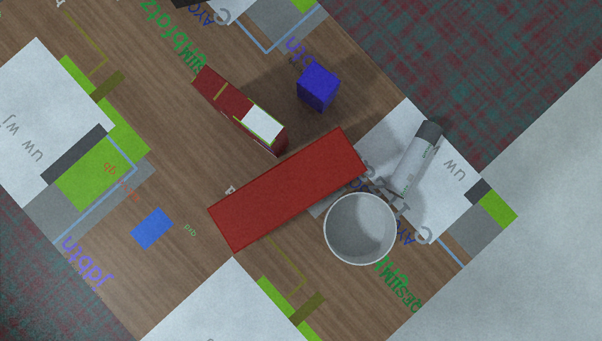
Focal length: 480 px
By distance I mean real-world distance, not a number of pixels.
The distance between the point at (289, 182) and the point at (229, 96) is 80mm.
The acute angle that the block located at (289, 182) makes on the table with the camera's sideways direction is 32 degrees.
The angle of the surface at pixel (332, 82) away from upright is 89 degrees.
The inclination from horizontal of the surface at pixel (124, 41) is 0 degrees.
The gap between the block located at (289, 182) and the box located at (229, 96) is 8mm.
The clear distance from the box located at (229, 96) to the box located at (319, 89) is 35mm.
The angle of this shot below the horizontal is 86 degrees.
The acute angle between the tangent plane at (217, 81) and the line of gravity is 90 degrees.
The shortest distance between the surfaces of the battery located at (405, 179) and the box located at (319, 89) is 73mm.
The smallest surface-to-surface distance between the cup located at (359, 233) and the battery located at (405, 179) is 13mm.
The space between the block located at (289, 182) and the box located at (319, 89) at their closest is 20mm.
